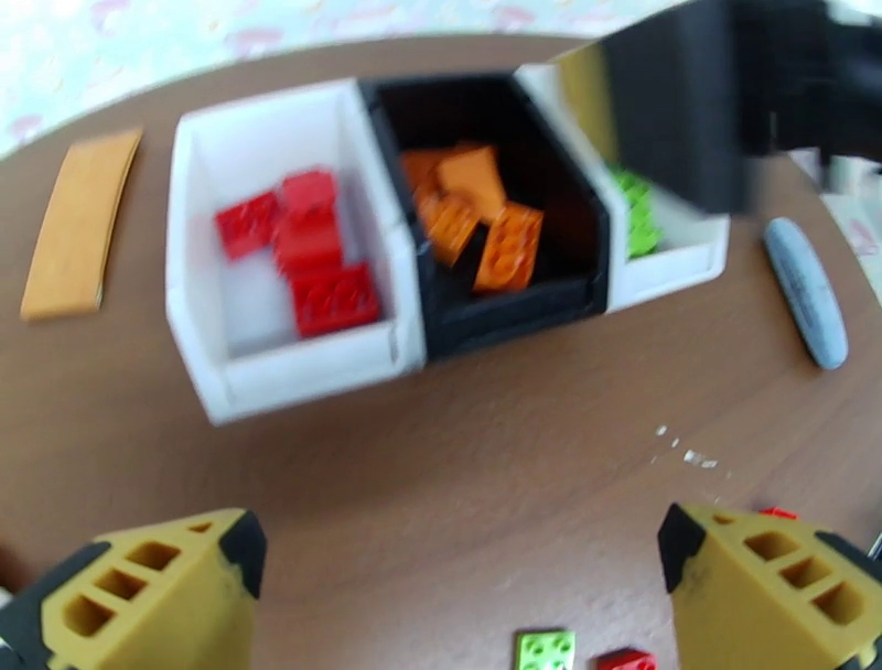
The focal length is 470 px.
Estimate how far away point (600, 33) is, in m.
0.54
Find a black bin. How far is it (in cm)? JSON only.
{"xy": [427, 112], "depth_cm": 30.3}
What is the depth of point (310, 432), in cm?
24.8
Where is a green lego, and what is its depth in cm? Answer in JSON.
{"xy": [549, 650], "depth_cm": 20.0}
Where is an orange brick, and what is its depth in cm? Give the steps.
Pixel: (513, 238)
Endpoints: (486, 244), (535, 258)
Apparent size = √((535 − 486)² + (258 − 244)²) = 51 px
Real size ≈ 3.2 cm
Distance = focal length × real size / apparent size = 470 × 3.2 / 51 = 29.5 cm
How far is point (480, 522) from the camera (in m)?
0.24
